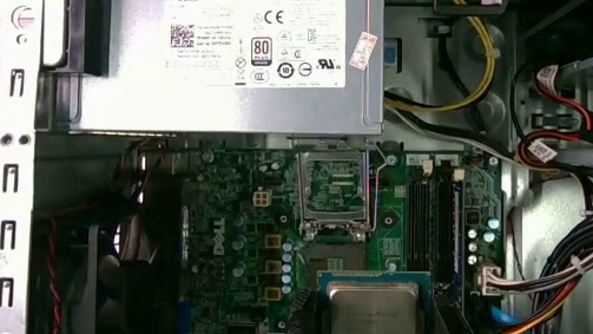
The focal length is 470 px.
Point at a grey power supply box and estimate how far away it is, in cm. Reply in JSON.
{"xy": [255, 38], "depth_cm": 19.6}
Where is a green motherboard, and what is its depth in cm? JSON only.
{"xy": [275, 217], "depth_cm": 33.3}
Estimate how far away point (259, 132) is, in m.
0.195
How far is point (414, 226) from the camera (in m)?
0.326
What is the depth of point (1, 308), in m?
0.178
